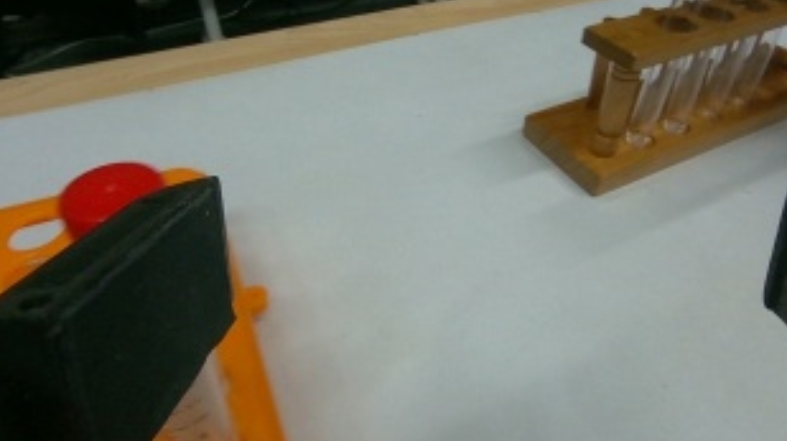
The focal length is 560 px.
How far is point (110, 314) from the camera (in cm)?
6.1
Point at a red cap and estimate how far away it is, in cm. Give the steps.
Location: (120, 182)
Opposite edges: (63, 216), (146, 166)
Apparent size = √((146 - 63)² + (216 - 166)²) = 97 px
Actual size ≈ 1.9 cm
Depth = focal length × actual size / apparent size = 560 × 1.9 / 97 = 11.0 cm
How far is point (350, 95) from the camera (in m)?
0.376
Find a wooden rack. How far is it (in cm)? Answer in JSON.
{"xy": [574, 131], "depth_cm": 32.6}
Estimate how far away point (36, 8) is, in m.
1.632
